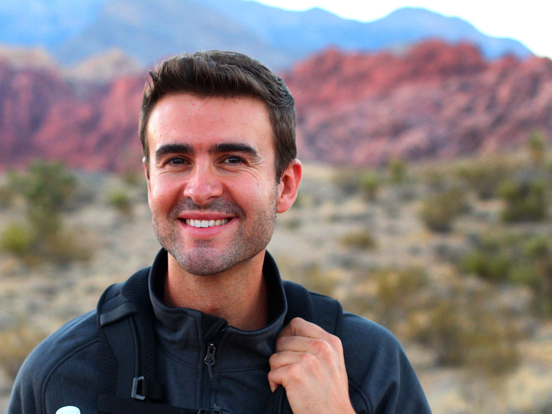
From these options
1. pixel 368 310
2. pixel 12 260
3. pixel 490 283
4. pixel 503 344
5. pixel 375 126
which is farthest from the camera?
pixel 375 126

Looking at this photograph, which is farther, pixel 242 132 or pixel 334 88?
pixel 334 88

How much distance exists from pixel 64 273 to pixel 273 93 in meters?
11.0

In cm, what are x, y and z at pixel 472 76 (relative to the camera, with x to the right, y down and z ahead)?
(1675, -1116, 4674)

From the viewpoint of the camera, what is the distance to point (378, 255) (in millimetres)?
12560

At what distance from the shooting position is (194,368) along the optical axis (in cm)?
159

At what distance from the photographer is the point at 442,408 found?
566 cm

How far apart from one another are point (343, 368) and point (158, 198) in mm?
762

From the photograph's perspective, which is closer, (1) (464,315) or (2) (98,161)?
(1) (464,315)

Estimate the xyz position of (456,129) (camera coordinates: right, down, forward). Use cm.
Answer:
(1365, -592, 4145)

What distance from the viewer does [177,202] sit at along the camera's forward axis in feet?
5.39

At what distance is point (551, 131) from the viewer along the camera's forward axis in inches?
1488

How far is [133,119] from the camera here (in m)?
49.4

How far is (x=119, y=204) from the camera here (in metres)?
17.0

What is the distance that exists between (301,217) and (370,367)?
1592 centimetres

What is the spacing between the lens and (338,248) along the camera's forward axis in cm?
1330

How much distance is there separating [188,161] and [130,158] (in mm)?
42051

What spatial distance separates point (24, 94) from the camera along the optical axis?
51.5 meters

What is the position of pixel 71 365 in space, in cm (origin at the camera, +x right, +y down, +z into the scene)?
(-60, 47, 152)

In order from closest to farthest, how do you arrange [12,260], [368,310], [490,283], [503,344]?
1. [503,344]
2. [368,310]
3. [490,283]
4. [12,260]

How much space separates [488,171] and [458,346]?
13178mm

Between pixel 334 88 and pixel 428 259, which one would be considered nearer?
pixel 428 259

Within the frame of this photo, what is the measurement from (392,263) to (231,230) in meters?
10.1
